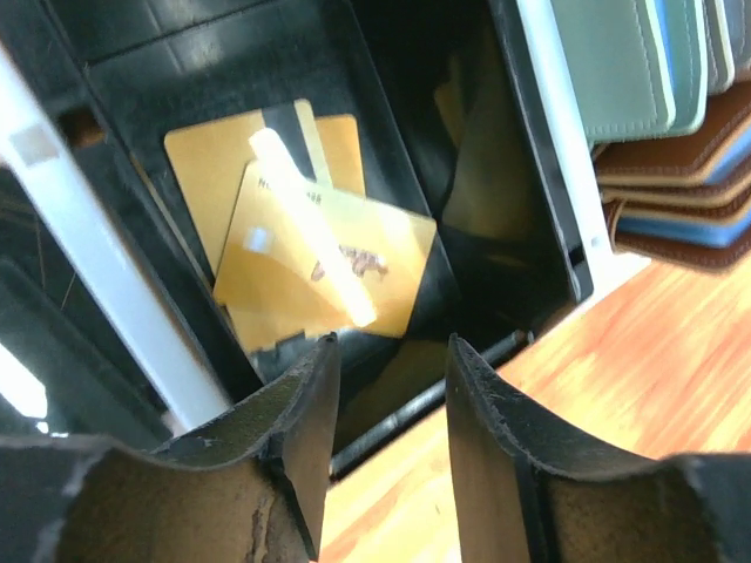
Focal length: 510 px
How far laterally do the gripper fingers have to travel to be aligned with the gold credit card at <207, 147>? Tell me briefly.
Roughly 6.5 cm to the left for the gold credit card at <207, 147>.
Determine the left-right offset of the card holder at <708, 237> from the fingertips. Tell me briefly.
Probably 10.5 cm to the right.
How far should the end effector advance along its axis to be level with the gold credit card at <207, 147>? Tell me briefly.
Approx. 6.8 cm.
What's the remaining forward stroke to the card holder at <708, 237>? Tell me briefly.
That'd be 3.8 cm.
